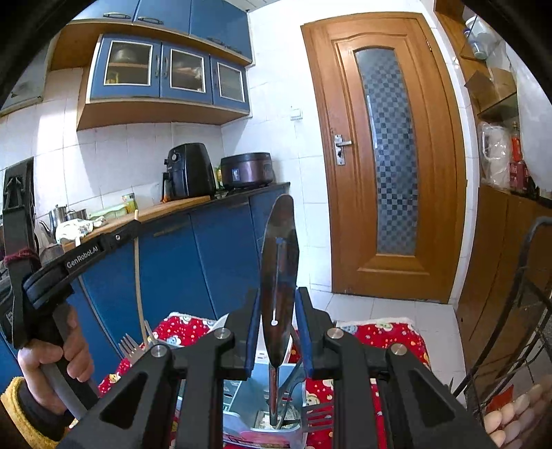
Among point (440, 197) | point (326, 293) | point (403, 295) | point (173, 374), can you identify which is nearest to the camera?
point (173, 374)

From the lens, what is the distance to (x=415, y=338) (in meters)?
0.299

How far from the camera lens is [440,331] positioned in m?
0.851

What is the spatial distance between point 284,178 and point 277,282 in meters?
1.338

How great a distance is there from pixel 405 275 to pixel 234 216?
1.077m

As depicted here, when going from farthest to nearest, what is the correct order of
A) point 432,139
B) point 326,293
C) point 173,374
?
point 326,293 > point 432,139 > point 173,374

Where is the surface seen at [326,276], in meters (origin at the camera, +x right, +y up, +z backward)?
(0.356, -0.260, -1.470)

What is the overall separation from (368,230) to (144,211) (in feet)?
3.827

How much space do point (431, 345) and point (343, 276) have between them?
751 millimetres

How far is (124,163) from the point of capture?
87.7 cm

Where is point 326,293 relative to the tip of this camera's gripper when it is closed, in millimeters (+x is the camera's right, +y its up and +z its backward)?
(363, -351, -1347)

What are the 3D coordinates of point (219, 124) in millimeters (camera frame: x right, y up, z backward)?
(-452, 904, -1446)

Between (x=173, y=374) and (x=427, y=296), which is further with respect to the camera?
(x=427, y=296)

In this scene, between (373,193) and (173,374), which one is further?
(373,193)

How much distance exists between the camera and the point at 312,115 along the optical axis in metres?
1.131

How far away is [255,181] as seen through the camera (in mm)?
1165

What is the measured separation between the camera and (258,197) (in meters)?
1.125

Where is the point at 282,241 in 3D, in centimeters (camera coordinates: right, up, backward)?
(0.3, -0.1, -11.4)

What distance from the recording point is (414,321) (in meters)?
0.997

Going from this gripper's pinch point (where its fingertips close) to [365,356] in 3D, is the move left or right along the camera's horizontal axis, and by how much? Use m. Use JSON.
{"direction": "right", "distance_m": 0.032}

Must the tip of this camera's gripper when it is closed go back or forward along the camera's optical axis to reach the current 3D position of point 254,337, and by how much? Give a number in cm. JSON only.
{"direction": "back", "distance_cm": 4.5}

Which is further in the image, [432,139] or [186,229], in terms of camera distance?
[432,139]

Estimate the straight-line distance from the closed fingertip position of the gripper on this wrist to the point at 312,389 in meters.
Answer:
0.242

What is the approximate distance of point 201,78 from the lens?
0.894 metres

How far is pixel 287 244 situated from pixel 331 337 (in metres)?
0.055

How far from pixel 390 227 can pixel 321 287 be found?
676 mm

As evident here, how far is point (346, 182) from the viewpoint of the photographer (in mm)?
1160
